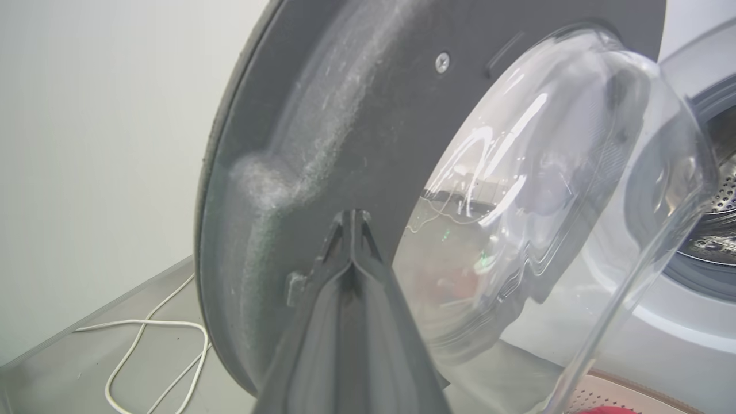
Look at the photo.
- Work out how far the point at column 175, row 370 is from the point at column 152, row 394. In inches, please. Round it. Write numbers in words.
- Two inches
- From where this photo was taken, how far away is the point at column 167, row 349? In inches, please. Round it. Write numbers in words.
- Twenty-five inches
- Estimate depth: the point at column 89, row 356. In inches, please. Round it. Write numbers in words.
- Twenty-five inches
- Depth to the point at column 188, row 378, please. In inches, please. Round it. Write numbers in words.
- Twenty-three inches
